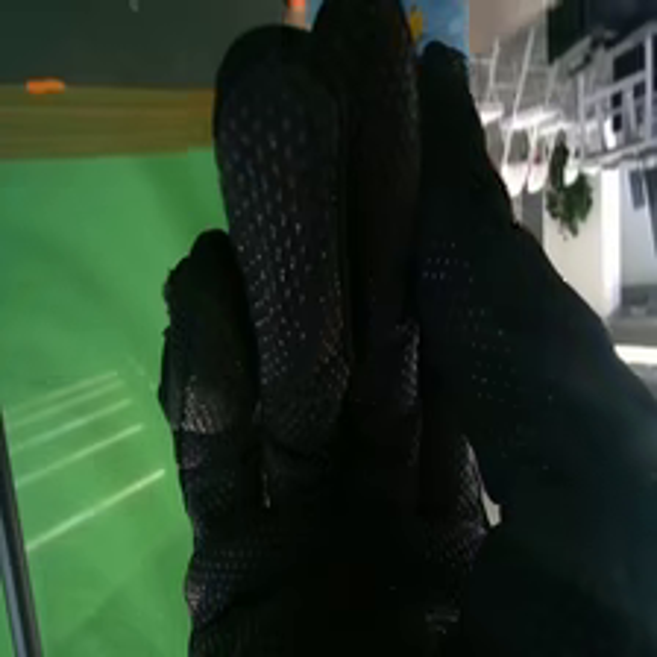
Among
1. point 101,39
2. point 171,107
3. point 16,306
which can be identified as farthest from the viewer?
point 16,306

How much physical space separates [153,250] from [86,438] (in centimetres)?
39.3

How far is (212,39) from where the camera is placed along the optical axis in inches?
9.44

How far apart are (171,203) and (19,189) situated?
391 mm

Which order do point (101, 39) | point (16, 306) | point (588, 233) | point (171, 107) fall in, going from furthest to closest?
point (588, 233), point (16, 306), point (171, 107), point (101, 39)

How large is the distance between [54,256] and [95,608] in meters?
0.64

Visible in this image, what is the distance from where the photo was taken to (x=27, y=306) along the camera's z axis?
95.5 cm

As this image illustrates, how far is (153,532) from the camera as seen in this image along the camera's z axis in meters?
1.14

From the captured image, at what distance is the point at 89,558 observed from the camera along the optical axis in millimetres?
1056

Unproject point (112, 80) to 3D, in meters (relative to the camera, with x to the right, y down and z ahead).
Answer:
(-0.165, -0.105, 0.248)

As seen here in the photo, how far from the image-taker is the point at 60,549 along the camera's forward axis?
102.2 cm

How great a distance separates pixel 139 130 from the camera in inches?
12.57

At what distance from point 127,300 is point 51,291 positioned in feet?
0.64

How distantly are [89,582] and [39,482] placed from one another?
233mm

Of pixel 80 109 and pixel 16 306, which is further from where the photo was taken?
pixel 16 306

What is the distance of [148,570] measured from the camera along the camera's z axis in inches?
44.43

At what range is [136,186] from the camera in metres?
1.08

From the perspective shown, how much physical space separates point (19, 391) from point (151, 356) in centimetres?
34.2

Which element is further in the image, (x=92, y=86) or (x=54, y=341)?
(x=54, y=341)

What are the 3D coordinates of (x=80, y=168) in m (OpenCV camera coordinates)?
(-0.762, -0.270, 0.996)

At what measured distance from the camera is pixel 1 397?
940mm

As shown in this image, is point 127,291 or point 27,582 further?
point 127,291

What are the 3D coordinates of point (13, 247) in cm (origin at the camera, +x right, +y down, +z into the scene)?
(-90.3, -12.6, 93.3)
